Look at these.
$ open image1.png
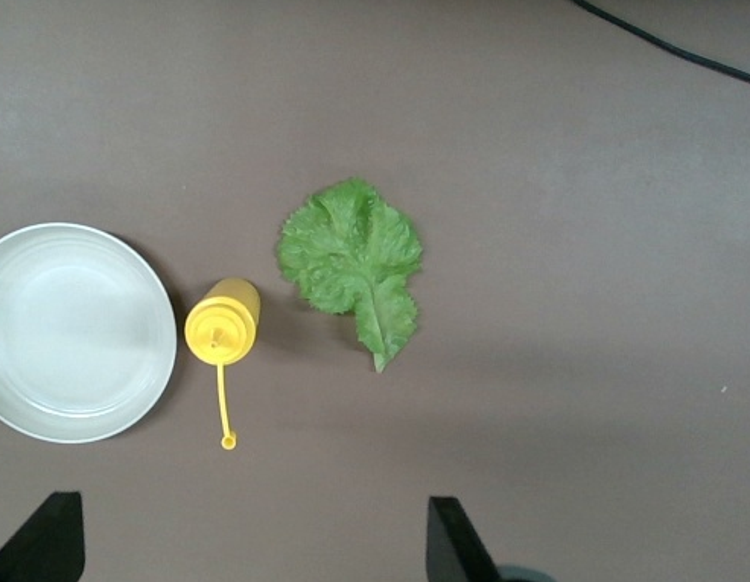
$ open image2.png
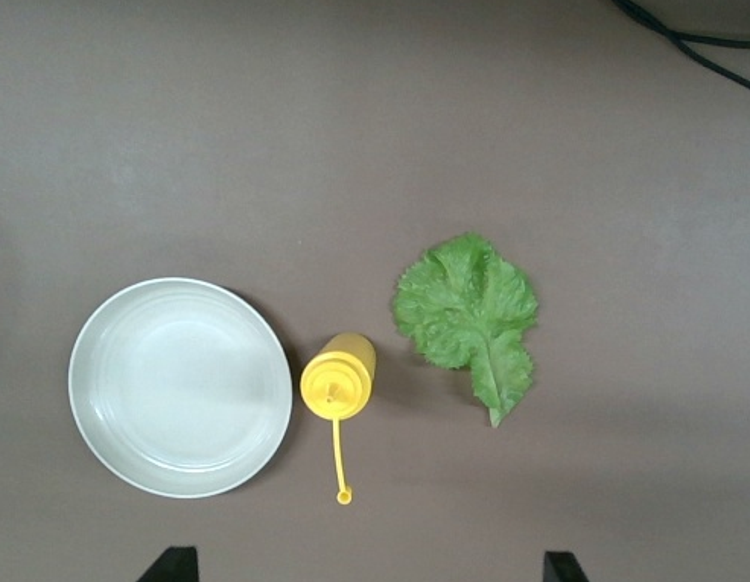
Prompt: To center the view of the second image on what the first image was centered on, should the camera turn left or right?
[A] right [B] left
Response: [A] right

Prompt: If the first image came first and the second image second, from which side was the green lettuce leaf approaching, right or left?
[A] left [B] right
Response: [A] left

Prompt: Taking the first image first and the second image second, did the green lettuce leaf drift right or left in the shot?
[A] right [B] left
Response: [A] right

